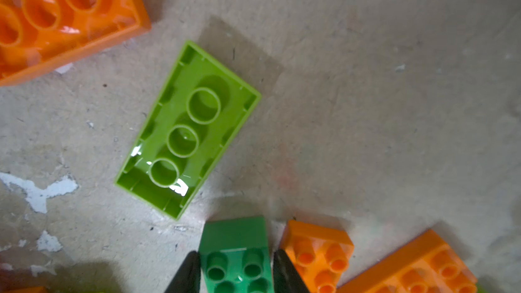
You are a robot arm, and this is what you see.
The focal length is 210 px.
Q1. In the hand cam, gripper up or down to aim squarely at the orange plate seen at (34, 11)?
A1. up

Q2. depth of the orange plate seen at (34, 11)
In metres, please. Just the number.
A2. 0.072

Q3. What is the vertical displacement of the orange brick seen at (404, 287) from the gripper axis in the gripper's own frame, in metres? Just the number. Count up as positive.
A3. -0.020

